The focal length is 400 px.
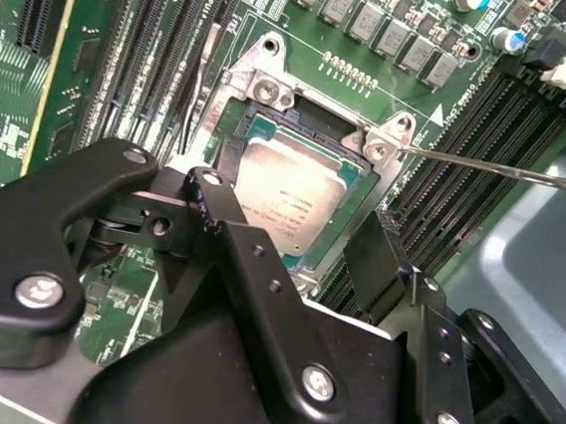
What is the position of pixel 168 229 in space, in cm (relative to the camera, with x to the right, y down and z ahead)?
(-3.0, 0.5, 10.2)

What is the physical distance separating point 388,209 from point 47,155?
0.415 feet

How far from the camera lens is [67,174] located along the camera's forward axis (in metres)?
0.083

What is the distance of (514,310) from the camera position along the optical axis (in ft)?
0.487

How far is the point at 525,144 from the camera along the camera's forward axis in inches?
5.95

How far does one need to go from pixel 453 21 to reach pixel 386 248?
79 millimetres

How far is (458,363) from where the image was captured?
87 mm

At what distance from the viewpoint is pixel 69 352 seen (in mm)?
61

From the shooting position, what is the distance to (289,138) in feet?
0.464

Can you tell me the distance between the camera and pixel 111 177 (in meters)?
0.089

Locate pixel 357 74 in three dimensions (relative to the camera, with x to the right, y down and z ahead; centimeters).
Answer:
(2.6, -4.8, 13.7)

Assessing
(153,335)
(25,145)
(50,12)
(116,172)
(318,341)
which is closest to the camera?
(318,341)

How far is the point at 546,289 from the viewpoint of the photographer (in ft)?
0.473

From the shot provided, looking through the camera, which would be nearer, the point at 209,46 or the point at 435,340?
the point at 435,340

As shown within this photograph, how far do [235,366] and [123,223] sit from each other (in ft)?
0.166

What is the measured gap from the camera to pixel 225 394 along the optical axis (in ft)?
0.197

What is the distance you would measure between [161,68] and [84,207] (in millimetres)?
72

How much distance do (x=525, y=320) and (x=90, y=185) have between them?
149mm

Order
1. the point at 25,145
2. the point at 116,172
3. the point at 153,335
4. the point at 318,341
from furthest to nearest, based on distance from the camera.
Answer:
the point at 153,335 → the point at 25,145 → the point at 116,172 → the point at 318,341

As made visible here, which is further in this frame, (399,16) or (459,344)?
(399,16)

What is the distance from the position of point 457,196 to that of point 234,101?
0.319ft

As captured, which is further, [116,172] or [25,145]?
[25,145]

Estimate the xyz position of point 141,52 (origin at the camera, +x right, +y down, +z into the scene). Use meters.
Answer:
(-0.047, -0.053, 0.129)
